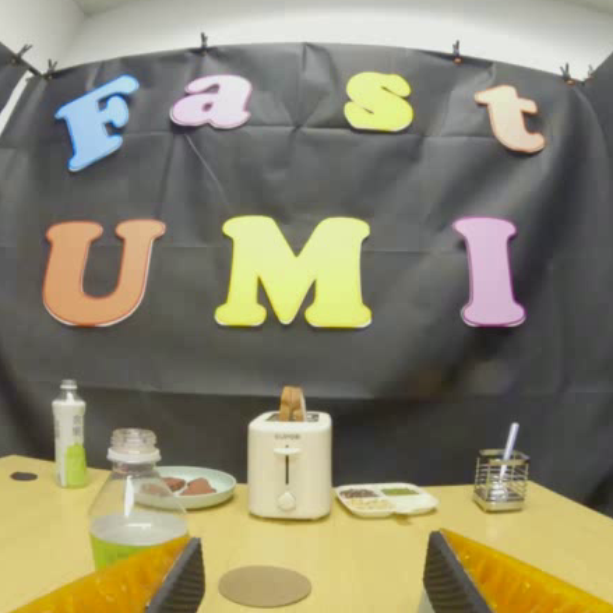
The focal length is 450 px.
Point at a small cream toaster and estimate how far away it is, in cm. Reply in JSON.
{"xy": [285, 443], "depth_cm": 63.9}
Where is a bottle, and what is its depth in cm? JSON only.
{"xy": [136, 510], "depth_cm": 21.2}
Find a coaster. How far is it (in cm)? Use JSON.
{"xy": [260, 587], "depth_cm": 38.5}
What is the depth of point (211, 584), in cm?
38.4
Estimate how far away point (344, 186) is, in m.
0.977
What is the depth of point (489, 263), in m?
0.960
